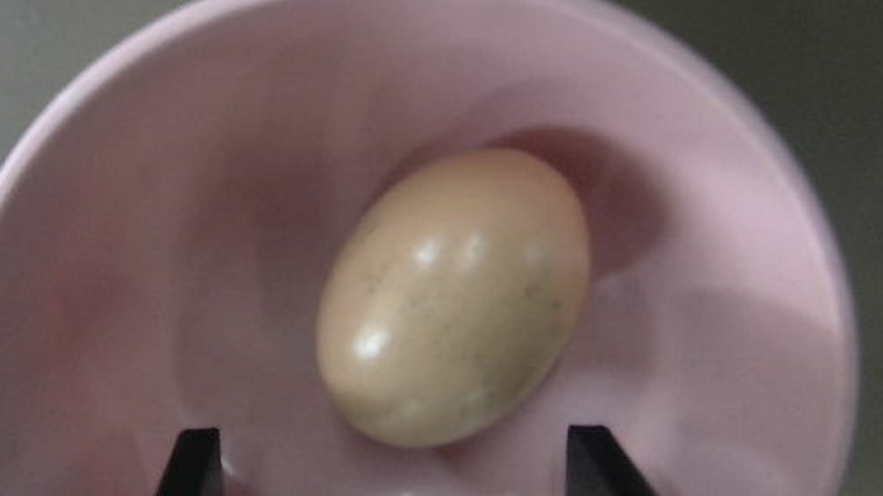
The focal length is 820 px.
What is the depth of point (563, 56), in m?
0.122
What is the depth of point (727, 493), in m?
0.138
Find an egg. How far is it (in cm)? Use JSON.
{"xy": [454, 292], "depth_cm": 13.4}
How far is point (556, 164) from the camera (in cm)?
15.2
